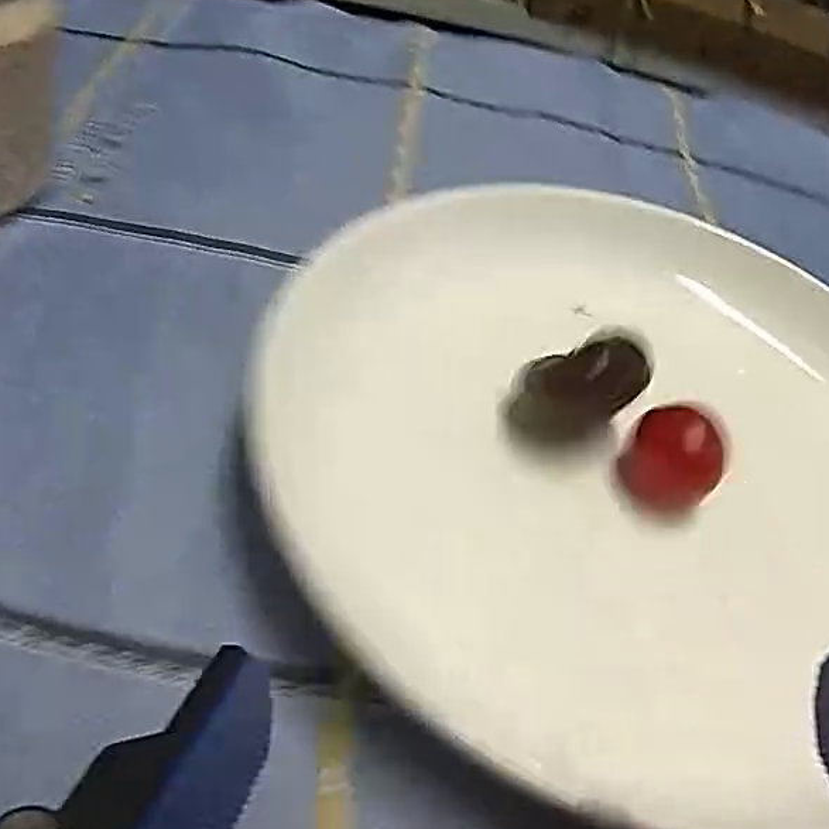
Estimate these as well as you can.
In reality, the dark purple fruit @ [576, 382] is 2.8 cm wide.
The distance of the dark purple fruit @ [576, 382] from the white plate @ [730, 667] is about 9.6 cm.
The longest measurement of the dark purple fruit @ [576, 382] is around 5.1 cm.
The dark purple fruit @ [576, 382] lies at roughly 26.3 cm from the camera.
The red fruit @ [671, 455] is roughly 3.1 cm across.
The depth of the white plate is 23.9 cm.
